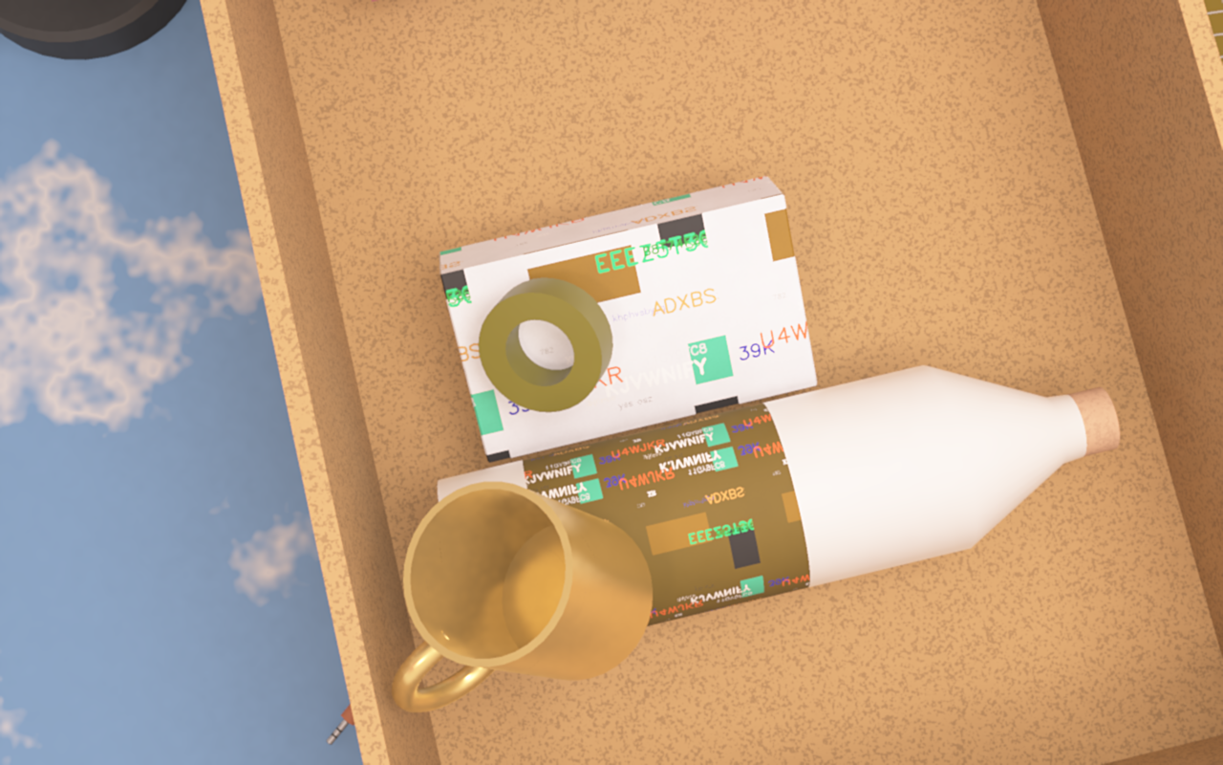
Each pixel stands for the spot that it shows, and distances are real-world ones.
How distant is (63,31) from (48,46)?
17 millimetres

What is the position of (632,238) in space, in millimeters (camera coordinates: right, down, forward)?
(10, -66, 774)

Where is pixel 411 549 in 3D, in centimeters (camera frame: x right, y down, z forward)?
(-7.8, 6.5, 65.9)

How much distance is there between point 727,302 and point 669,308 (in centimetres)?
2.7

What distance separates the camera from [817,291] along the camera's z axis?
84.9 cm

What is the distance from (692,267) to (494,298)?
0.302 ft

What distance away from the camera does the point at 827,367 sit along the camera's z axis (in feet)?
2.768

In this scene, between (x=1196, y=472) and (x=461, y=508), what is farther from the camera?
(x=1196, y=472)

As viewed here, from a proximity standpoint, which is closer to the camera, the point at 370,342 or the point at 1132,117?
the point at 1132,117

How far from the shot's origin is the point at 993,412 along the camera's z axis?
0.765 m

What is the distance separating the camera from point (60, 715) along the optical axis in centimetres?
82.4

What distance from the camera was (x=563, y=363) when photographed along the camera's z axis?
79.1 cm

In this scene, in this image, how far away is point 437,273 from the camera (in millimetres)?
850

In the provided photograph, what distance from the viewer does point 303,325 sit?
2.299 feet

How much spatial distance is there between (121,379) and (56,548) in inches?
3.49

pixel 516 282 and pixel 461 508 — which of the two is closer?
pixel 461 508

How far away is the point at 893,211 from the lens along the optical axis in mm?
855

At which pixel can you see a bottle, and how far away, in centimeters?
(818, 481), 74.8 centimeters
